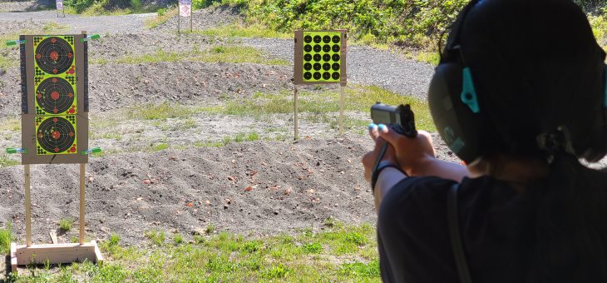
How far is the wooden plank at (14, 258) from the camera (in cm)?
499.4
